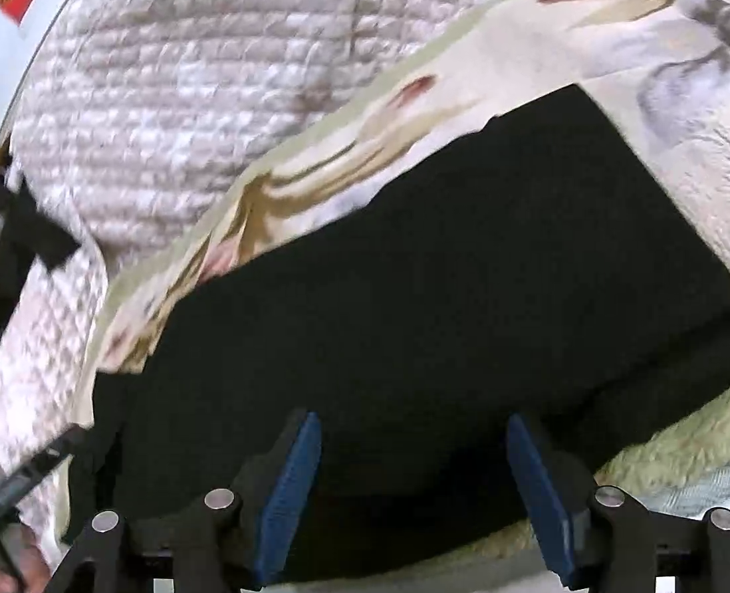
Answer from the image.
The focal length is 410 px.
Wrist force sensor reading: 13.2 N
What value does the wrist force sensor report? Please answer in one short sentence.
The wrist force sensor reports 13.2 N.

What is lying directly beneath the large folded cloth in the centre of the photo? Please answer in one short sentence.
A blanket with a floral pattern lies directly beneath the folded cloth.

Is it the spot at pixel x=446, y=281 or the spot at pixel x=423, y=439 that's farther from the camera?
the spot at pixel x=446, y=281

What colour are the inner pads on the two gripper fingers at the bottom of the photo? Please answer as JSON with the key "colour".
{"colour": "blue"}

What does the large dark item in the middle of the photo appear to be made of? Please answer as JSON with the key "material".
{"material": "fabric"}

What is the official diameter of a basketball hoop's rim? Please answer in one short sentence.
The rim of a basketball hoop is officially 18 inches, or about 46 centimetres, in diameter.

Who's closer to the camera, the spot at pixel x=530, y=1 or the spot at pixel x=600, y=187?
the spot at pixel x=600, y=187

